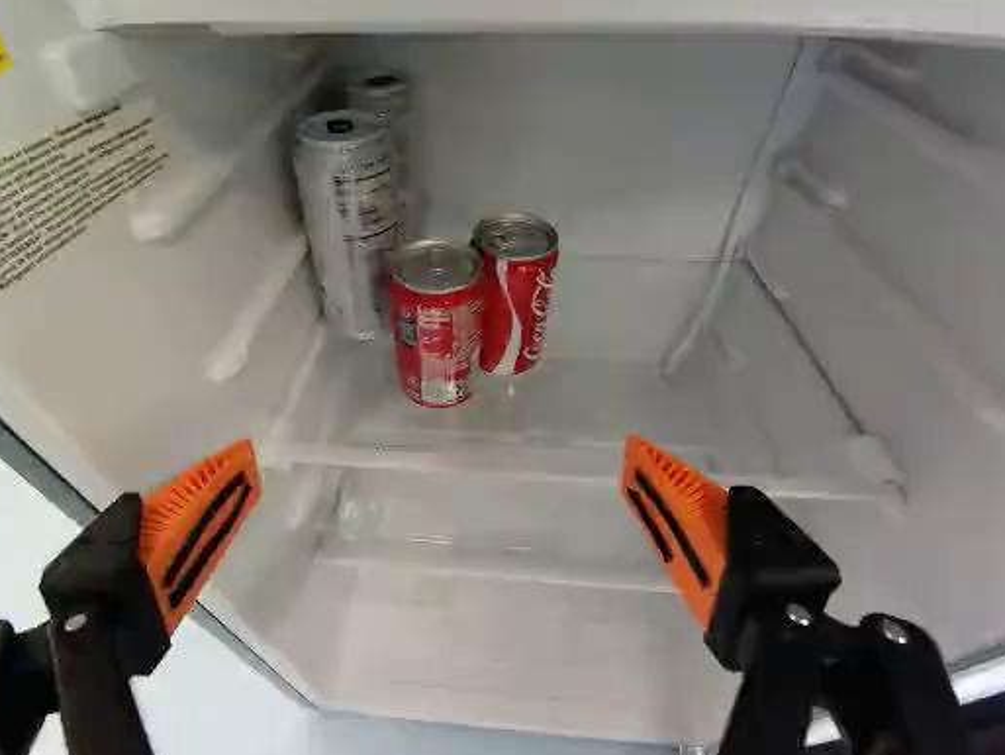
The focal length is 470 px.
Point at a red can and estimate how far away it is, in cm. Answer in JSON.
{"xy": [520, 246], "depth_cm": 29.4}
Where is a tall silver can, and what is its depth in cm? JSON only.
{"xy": [345, 173], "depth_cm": 28.6}
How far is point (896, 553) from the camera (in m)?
0.274
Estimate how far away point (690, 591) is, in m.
0.132
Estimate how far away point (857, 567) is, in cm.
30.1
